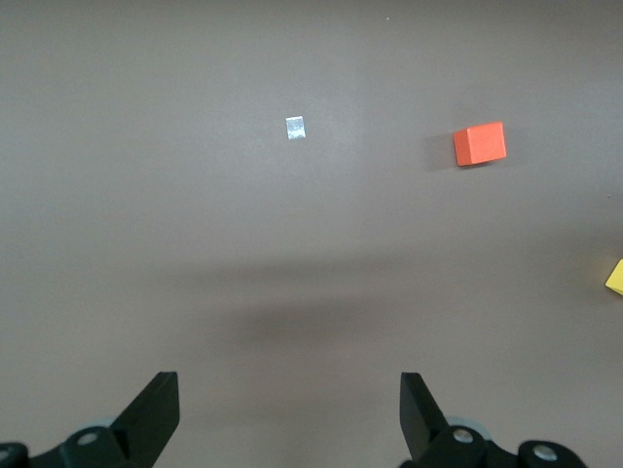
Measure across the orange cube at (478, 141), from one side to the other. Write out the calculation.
True size ≈ 4.8 cm
Opposite edges: (476, 126), (483, 162)
Apparent size = √((483 - 476)² + (162 - 126)²) = 37 px
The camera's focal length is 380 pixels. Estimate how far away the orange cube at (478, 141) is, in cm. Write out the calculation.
Distance = focal length · true size / apparent size = 380 · 4.8 / 37 = 49.3 cm
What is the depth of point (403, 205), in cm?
56.0
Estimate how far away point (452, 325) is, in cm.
58.8
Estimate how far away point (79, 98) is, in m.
0.519
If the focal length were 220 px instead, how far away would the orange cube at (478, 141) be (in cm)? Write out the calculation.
Distance = focal length · true size / apparent size = 220 · 4.8 / 37 = 28.5 cm
